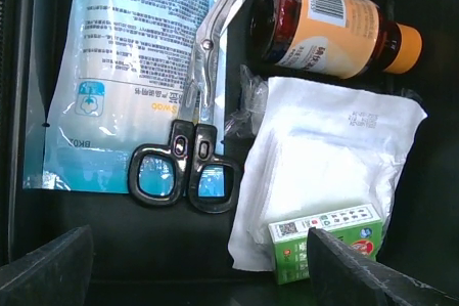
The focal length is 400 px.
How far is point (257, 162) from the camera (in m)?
0.21
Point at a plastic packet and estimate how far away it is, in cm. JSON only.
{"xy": [244, 123], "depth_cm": 22.0}
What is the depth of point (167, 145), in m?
0.21
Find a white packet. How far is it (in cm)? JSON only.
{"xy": [321, 125], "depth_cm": 21.5}
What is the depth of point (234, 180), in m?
0.22
